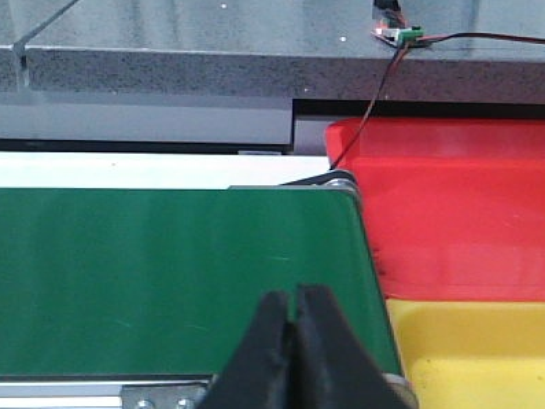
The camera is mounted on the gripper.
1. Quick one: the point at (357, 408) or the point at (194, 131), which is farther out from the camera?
the point at (194, 131)
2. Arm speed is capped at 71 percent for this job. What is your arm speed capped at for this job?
71 percent
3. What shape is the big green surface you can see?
Roughly rectangular
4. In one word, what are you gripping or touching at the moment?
Nothing
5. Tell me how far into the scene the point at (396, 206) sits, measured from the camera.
20.6 in
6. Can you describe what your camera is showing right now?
A flat green panel with a metallic edge lies beside red and yellow plastic surfaces, with a speckled grey slab behind them carrying a small green electronic part with wires, and a blurry dark gripper at the bottom.
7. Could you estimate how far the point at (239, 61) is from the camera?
21.6 in
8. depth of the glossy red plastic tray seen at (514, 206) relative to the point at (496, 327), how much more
6.1 in
